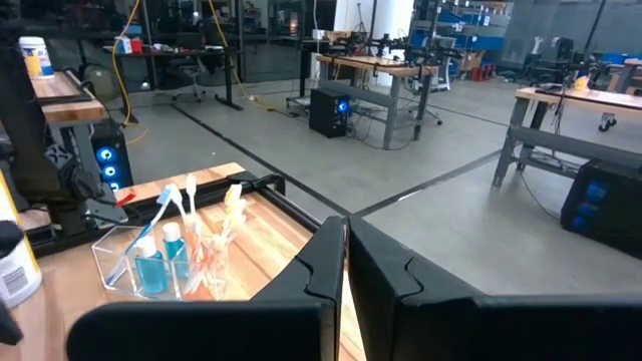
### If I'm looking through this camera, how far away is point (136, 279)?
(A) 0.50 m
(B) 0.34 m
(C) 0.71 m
(A)

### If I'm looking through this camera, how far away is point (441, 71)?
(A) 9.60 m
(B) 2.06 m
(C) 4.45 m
(C)

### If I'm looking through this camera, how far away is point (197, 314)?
0.04 m

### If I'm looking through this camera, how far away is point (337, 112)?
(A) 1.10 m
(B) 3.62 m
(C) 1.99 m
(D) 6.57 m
(B)

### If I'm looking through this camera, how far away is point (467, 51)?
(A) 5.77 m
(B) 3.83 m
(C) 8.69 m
(A)

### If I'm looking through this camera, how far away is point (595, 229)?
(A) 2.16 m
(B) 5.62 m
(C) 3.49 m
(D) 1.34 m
(A)

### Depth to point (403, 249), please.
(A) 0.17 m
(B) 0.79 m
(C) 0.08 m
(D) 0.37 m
(C)

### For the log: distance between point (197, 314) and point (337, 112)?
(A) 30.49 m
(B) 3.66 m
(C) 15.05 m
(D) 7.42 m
(B)

